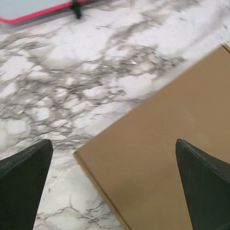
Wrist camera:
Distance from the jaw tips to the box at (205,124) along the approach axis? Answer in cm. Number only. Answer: 8.0
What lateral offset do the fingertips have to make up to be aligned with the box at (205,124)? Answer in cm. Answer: right 11.3
